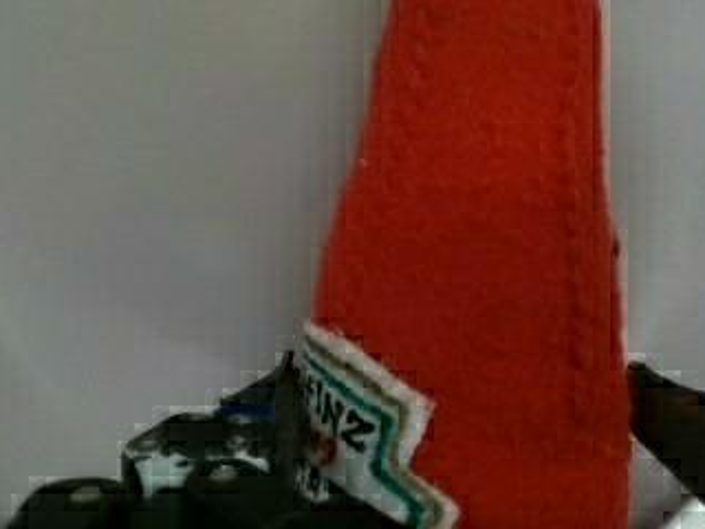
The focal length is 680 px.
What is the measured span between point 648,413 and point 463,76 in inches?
3.44

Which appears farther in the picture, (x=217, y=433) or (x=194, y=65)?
(x=194, y=65)

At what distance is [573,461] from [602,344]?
2.7 centimetres

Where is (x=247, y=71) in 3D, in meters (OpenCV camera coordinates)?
(-0.027, -0.049, 0.172)

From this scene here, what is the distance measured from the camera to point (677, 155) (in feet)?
0.579

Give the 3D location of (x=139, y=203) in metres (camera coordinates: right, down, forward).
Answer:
(-0.055, -0.016, 0.174)

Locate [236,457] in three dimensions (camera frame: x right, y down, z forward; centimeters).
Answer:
(-1.9, 3.1, 10.9)

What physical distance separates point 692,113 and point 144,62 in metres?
0.139

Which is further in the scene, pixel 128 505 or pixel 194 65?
pixel 194 65

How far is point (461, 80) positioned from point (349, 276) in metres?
0.053

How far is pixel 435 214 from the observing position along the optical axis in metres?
0.158

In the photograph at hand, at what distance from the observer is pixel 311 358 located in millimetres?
154

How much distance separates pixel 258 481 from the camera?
0.327 ft

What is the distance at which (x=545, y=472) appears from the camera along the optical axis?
0.154 metres

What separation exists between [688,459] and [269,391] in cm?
8.8

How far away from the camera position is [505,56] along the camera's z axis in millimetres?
162

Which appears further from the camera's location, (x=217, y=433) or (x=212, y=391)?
(x=212, y=391)

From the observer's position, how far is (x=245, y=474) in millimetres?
101

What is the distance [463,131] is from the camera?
0.160 m

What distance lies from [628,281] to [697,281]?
0.017m

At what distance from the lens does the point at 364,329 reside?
0.155m
